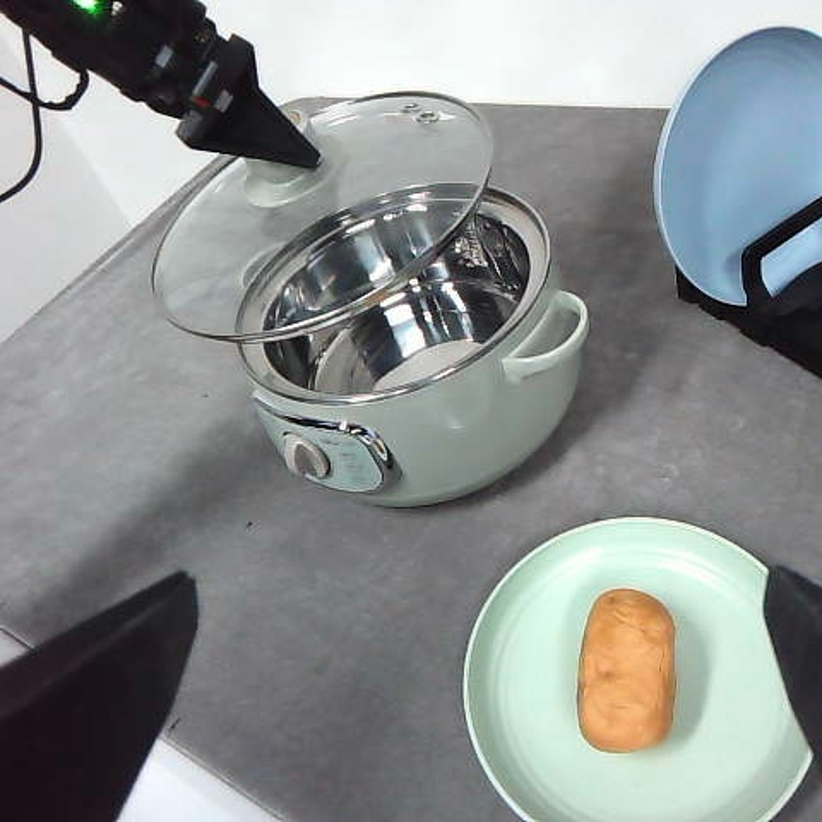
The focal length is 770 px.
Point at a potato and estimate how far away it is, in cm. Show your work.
Pixel: (627, 651)
Endpoints: (626, 589), (626, 750)
Size in the image = 750 - 589 = 161 px
True size ≈ 8.5 cm
Distance = focal length × true size / size in the image = 770 × 8.5 / 161 = 40.7 cm
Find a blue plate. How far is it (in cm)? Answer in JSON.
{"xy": [768, 127], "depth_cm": 59.7}
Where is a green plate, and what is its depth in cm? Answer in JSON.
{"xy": [733, 757], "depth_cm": 41.6}
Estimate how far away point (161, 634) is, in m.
0.108
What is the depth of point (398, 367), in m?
0.665
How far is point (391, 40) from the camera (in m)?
1.004
